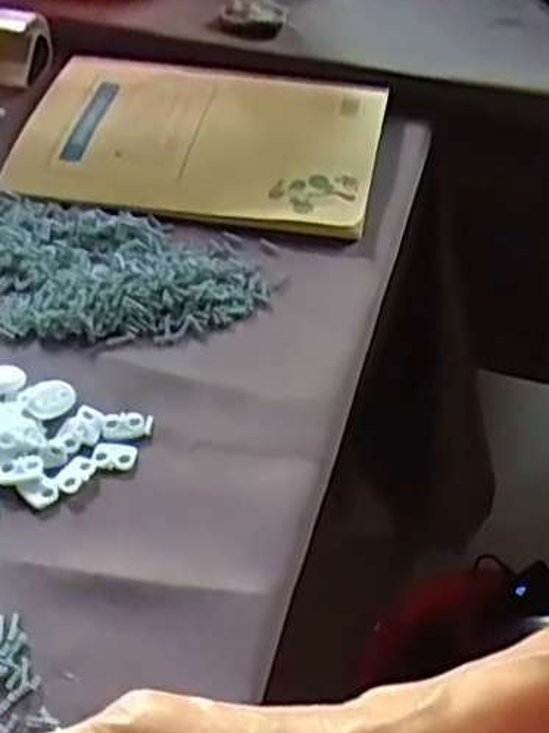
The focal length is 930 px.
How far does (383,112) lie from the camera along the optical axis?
591 millimetres

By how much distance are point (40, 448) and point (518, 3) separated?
497mm

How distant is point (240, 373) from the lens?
0.446 metres

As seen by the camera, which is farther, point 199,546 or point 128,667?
point 199,546

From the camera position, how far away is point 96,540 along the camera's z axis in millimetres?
380

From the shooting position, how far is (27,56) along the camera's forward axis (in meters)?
0.644

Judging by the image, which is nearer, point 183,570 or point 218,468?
point 183,570

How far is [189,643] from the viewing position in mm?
349

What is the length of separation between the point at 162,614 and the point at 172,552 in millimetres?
28

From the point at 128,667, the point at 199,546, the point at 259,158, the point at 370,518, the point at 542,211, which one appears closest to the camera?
the point at 128,667

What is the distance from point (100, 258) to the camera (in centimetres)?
50.4

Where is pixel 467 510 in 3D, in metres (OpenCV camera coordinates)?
(0.195, 0.145, 0.913)

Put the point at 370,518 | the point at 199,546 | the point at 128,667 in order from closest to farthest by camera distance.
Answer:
the point at 128,667, the point at 199,546, the point at 370,518

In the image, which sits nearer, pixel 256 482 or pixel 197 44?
pixel 256 482

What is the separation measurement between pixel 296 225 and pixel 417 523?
48.5 centimetres

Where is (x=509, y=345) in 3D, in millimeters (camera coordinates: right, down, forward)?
(205, -18, 790)

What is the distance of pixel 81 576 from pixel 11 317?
16.0cm

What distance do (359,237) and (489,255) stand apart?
0.771 feet

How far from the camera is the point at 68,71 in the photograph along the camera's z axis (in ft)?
2.074

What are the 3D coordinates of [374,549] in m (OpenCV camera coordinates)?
(0.103, 0.189, 0.933)

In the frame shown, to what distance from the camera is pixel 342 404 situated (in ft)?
1.398

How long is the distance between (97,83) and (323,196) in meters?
0.179

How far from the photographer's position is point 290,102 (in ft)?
2.009
